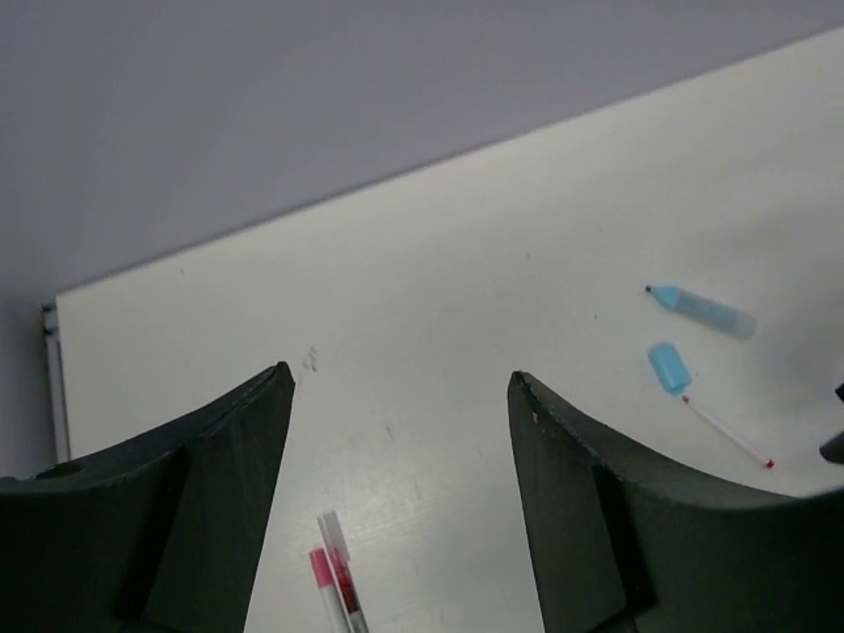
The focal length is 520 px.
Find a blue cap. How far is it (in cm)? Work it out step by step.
Position in the image: (669, 368)
Edges: (658, 345), (681, 392)
Span in the image = √((681 - 658)² + (392 - 345)²) = 52 px
Physical span ≈ 4.7 cm
Depth = focal length · physical span / span in the image = 520 · 4.7 / 52 = 47.0 cm
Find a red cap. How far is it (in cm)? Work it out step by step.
Position in the image: (318, 557)
Edges: (315, 548), (326, 585)
Span in the image = √((326 - 315)² + (585 - 548)²) = 39 px
Physical span ≈ 3.1 cm
Depth = focal length · physical span / span in the image = 520 · 3.1 / 39 = 41.3 cm
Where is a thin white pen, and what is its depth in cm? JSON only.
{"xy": [743, 442], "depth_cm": 45.2}
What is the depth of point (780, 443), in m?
0.451
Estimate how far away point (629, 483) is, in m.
0.072
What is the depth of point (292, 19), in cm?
37.2
